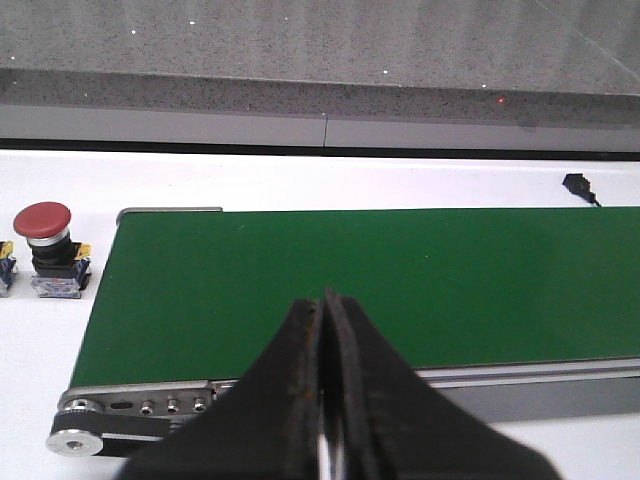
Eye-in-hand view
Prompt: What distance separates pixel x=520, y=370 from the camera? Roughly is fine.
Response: 308 millimetres

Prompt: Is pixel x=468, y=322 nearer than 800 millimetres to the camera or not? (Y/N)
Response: Y

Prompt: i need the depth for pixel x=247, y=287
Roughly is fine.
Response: 337 millimetres

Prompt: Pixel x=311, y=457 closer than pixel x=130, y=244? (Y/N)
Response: Y

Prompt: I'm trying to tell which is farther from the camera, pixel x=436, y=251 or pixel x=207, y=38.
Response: Pixel x=207, y=38

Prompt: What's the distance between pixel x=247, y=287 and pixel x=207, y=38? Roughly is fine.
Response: 378 millimetres

